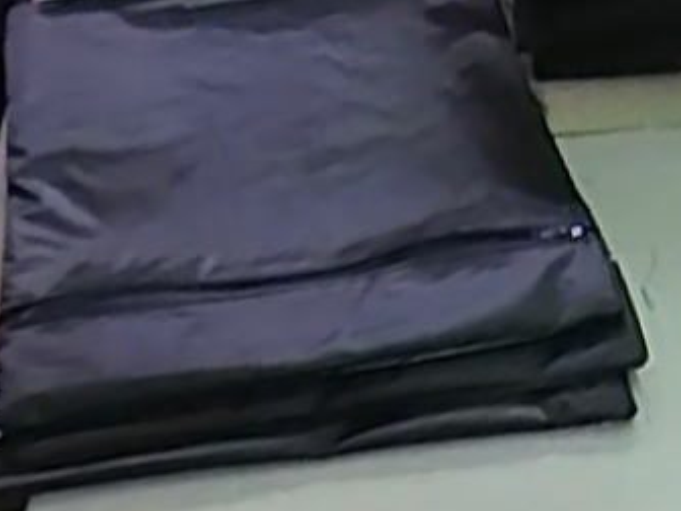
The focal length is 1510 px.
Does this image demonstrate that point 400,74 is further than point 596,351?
Yes

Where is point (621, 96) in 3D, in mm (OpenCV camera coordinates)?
(147, -83, 782)

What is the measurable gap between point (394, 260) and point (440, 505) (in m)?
0.125

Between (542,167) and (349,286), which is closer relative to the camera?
(349,286)

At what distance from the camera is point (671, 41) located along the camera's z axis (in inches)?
30.73

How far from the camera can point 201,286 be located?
687mm

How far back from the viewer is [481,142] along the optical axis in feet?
2.495

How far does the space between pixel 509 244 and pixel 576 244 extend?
0.031 m

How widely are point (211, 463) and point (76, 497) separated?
2.20 inches

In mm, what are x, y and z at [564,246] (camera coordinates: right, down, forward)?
(102, -4, 684)

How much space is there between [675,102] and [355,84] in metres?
0.169

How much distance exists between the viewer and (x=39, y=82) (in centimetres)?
81.2

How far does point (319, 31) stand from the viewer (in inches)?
32.94

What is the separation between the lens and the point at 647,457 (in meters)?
0.613

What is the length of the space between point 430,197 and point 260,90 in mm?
132

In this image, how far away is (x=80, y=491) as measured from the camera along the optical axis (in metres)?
0.616

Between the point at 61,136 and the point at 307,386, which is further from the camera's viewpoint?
the point at 61,136

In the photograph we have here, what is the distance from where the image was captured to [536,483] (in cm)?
61.1

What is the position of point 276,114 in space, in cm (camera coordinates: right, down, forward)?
(-3.3, -7.4, 78.6)

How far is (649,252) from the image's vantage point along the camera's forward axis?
0.694 metres

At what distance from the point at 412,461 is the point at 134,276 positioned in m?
0.160
